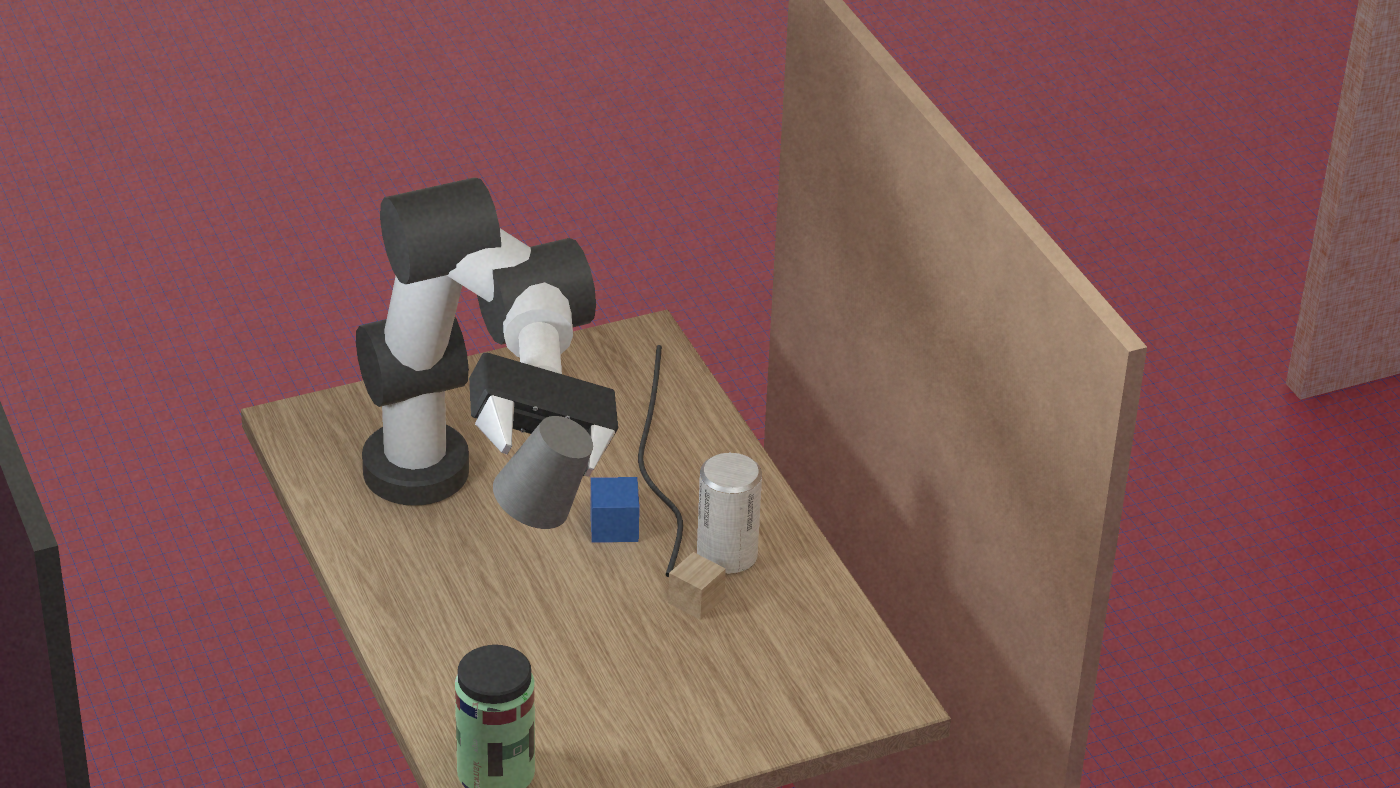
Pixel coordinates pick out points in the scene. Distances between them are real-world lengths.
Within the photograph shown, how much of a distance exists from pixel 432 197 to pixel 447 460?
1.372ft

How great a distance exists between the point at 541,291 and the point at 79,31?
266.2cm

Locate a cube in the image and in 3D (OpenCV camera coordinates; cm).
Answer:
[696,585], at (-0.4, 20.1, 320.8)

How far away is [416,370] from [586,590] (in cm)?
29.7

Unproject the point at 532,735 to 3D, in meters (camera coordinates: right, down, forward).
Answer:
(-0.164, 0.335, 2.994)

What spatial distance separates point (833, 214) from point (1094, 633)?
0.633 meters

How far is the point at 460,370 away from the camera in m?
3.281

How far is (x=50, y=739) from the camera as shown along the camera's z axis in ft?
8.887

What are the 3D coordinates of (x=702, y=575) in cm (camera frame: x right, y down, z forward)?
(0.3, 19.2, 322.1)

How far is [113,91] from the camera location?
5.332 metres

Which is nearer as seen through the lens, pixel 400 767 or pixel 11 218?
pixel 400 767

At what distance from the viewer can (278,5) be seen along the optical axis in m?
5.572

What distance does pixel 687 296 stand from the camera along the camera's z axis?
4912mm

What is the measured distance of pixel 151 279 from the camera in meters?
4.905

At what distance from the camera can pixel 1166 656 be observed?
4.283m

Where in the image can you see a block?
(614, 509)

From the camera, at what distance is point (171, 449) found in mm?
4572

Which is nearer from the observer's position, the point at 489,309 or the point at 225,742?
the point at 489,309

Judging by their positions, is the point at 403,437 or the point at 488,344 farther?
the point at 488,344
